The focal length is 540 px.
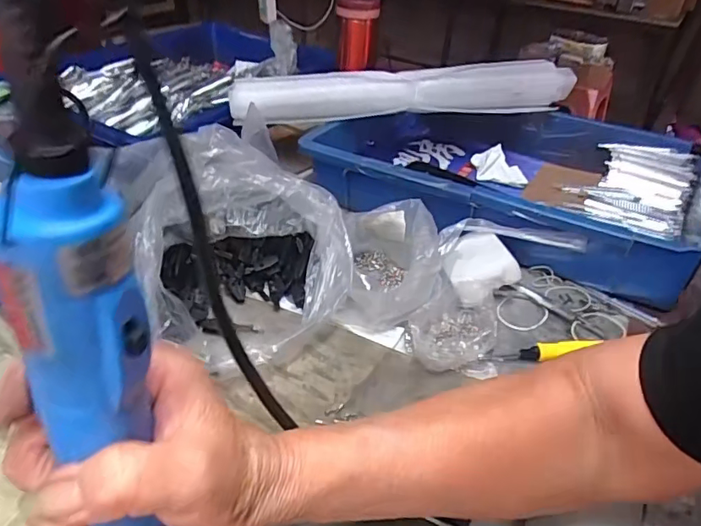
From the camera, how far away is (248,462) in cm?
21.9

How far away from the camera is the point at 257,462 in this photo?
0.22 metres

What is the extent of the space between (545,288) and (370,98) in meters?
0.29

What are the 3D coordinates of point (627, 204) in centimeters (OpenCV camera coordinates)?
(31.7, -6.7, 60.0)

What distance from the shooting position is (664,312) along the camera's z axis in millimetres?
481

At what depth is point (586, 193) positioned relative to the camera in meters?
0.63

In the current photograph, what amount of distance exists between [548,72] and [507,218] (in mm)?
265

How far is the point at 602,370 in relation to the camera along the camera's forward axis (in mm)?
267

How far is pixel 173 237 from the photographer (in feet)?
1.62

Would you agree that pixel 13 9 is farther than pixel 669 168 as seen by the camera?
Yes

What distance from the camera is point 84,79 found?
70.7cm

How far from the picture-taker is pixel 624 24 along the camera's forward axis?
1502 mm

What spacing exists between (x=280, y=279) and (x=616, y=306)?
313mm

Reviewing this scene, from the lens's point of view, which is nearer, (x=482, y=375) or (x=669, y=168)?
(x=482, y=375)

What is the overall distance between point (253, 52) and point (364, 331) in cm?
62.4

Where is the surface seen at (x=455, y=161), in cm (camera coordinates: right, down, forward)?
(14.4, -13.9, 72.7)

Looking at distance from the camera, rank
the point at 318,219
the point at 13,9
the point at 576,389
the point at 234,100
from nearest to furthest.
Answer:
the point at 576,389, the point at 318,219, the point at 234,100, the point at 13,9

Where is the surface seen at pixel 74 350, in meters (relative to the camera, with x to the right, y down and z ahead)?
(-0.080, 0.025, 0.159)

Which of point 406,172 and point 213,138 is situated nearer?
point 213,138

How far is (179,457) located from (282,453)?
5.9 cm

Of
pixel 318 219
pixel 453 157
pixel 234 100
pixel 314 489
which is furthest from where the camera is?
pixel 453 157

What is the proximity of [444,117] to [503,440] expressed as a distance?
50.4 cm

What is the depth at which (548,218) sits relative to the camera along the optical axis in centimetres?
48.6
